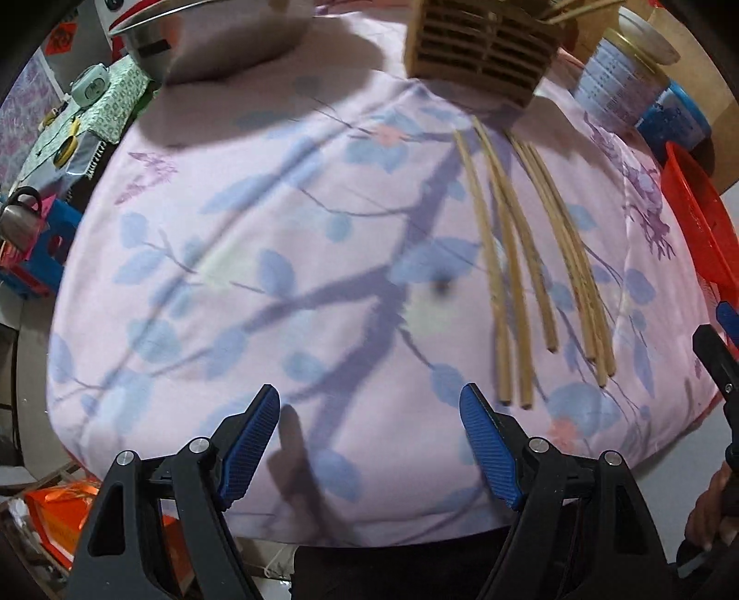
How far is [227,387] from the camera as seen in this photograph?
126mm

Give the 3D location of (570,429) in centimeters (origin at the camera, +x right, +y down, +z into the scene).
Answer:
(11.7, 6.8, 12.7)

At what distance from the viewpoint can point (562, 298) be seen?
0.158m

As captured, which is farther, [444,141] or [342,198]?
[444,141]

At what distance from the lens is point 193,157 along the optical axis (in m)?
0.164

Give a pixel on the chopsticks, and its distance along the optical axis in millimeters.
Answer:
[514,267], 159 millimeters

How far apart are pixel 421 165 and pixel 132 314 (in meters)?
0.212

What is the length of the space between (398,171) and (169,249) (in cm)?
15.7

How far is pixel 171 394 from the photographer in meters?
0.120

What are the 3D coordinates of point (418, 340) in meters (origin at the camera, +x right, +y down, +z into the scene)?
(0.024, 0.013, 0.142)

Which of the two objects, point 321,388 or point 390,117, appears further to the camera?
point 390,117

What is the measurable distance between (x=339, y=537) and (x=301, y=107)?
29.9cm

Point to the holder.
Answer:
[481,51]

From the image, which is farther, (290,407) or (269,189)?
(269,189)

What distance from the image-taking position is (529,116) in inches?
8.44

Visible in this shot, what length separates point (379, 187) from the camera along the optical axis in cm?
16.6

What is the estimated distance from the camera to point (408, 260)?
15.4 centimetres

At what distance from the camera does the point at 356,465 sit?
119mm

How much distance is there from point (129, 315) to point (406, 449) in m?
0.178
